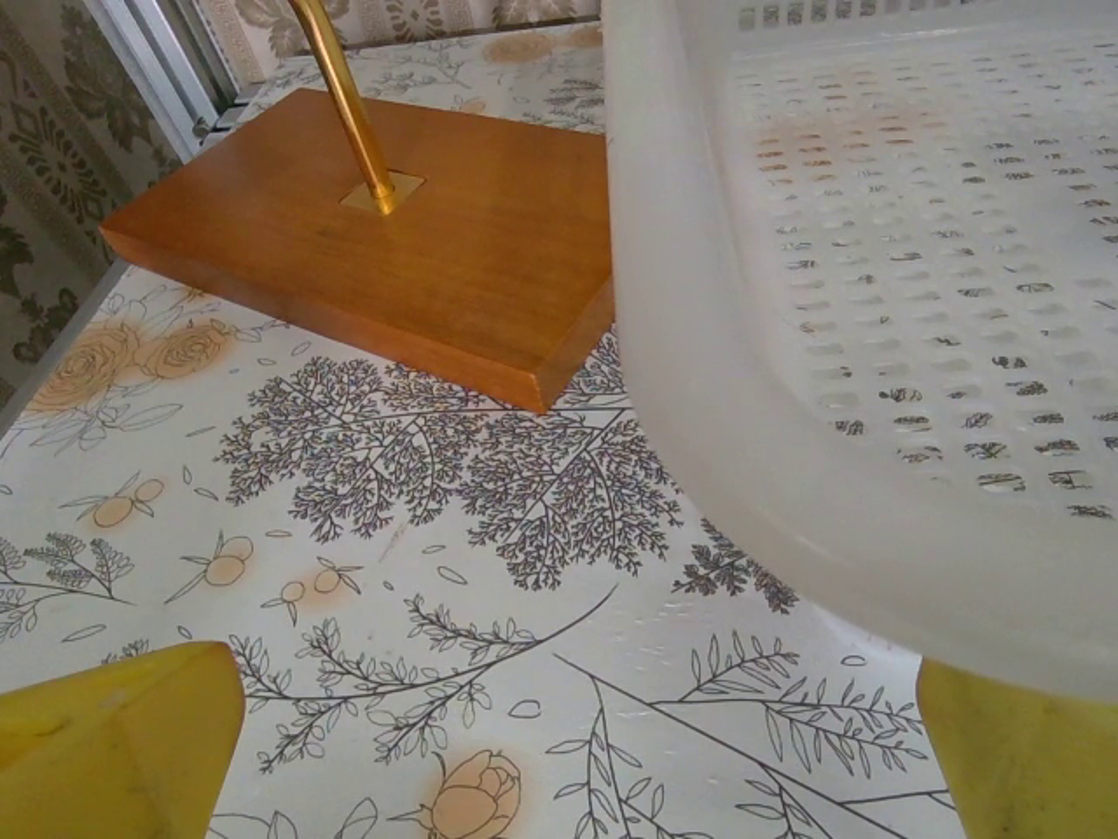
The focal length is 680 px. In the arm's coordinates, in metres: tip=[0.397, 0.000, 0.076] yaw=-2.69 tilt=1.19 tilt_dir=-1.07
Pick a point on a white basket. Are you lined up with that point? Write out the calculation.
White basket: at (863, 193)
Spot straight below the gripper: (612, 784)
Error right in the image ≈ 0.098 m
Error up in the image ≈ 0.182 m
Image right, in the arm's axes = (cos(yaw), sin(yaw)) = (cos(-2.69), sin(-2.69)) = (-0.900, -0.436)
Image up, in the arm's axes = (-sin(yaw), cos(yaw)) = (0.436, -0.900)
Move = error right · image right + error up · image up = 0.098 · (-0.900, -0.436) + 0.182 · (0.436, -0.900) = (-0.009, -0.207) m
New position = tip + move = (0.397, 0.000) + (-0.009, -0.207) = (0.388, -0.207) m
Distance to move = √((-0.009)² + (-0.207)²) = 0.207 m
Lined up (within 0.02 m)? 0.207 ≥ 0.02, so no
